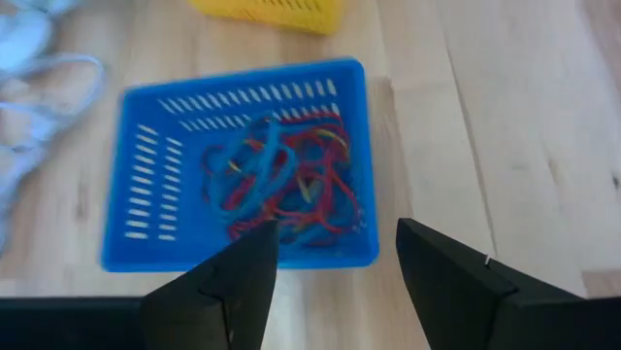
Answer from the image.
is the yellow bin at pixel [307, 15] left of the jaws
Yes or no?

yes

what's the forward distance to the yellow bin at pixel [307, 15] from the fingertips along the tool axis
No need to be exact. Answer in a sentence.

Along the tool axis, the yellow bin at pixel [307, 15] sits beyond the tool tip by 160 millimeters.

to point at the blue bin at pixel [184, 116] how must the gripper move in left right and up down
No need to be exact. Answer in a sentence.

Lining up the fingers on the blue bin at pixel [184, 116] means moving them 102 millimeters to the left and 20 millimeters up.

Moving forward 200 millimeters along where it's aimed, does the hand stay short of the blue bin at pixel [184, 116]? Yes or no?

no

